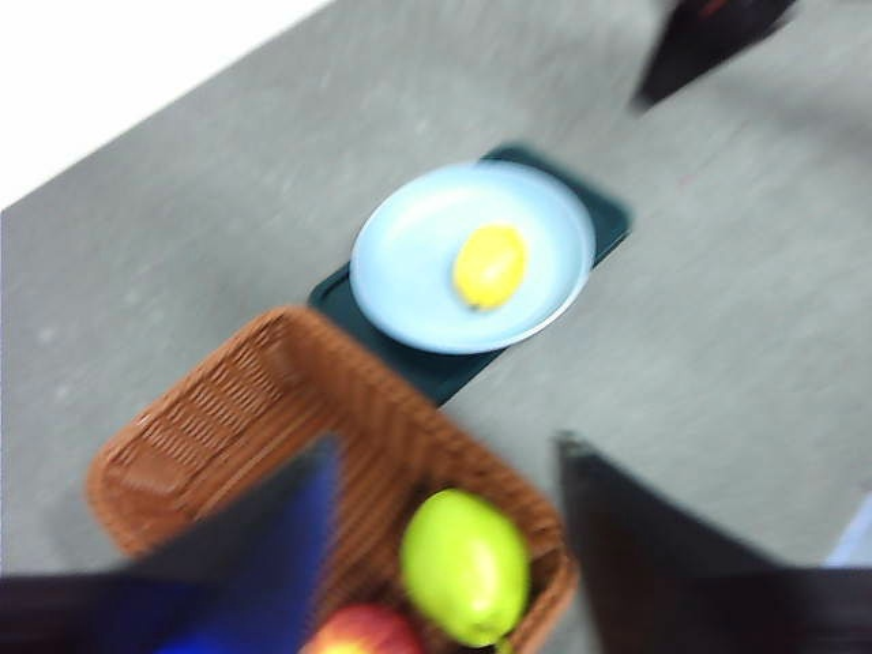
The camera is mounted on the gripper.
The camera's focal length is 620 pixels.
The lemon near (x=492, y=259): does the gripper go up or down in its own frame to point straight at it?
down

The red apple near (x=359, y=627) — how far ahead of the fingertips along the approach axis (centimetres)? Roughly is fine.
14cm

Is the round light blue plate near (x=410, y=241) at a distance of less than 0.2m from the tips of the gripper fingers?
no

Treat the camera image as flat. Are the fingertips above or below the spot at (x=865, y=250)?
below

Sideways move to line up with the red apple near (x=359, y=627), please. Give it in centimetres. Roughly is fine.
5cm left

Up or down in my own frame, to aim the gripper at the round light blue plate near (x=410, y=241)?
down

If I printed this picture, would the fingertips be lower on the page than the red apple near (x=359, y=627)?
no

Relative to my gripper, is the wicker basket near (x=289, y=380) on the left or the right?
left

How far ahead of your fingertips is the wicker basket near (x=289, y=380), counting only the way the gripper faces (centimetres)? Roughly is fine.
34cm

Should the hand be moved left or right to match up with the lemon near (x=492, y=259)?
right

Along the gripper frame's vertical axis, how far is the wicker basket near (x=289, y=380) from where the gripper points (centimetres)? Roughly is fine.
14cm down

